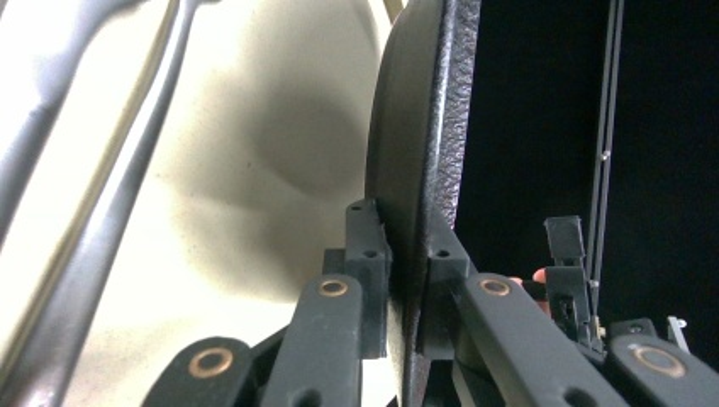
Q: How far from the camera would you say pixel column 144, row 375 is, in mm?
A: 102 mm
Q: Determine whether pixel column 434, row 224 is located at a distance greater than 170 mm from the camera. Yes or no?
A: no
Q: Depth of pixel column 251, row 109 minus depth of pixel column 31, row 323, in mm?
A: 55 mm
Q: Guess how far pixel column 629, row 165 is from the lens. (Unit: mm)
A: 1120 mm
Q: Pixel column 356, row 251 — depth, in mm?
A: 83 mm
